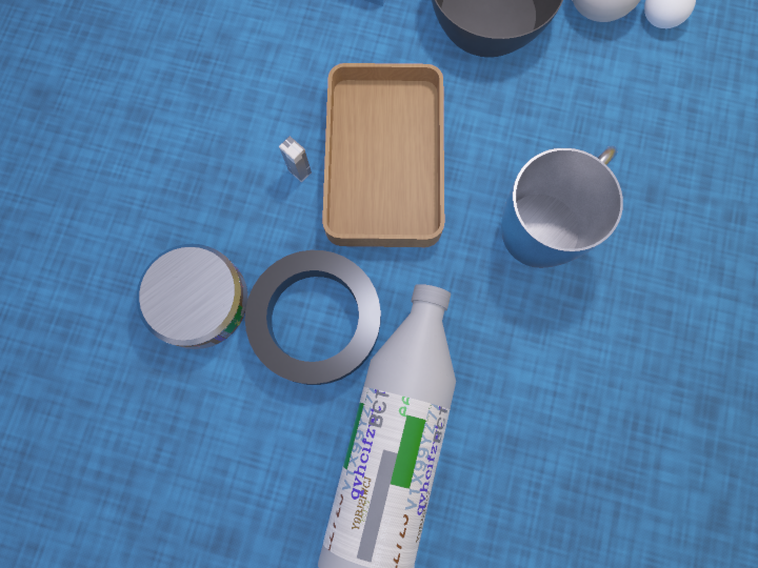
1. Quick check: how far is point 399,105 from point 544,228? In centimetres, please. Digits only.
17
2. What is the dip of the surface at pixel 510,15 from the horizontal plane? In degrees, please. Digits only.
0
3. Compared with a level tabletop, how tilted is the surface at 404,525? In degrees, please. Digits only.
34
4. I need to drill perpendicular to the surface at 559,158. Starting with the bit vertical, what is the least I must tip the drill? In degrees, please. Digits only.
89
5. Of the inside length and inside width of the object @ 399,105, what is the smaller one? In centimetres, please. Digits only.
10
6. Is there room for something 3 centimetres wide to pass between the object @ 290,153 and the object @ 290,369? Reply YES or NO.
YES
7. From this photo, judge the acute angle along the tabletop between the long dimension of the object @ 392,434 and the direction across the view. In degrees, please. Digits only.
76
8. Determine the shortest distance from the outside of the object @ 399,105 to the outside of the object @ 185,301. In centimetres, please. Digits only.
8
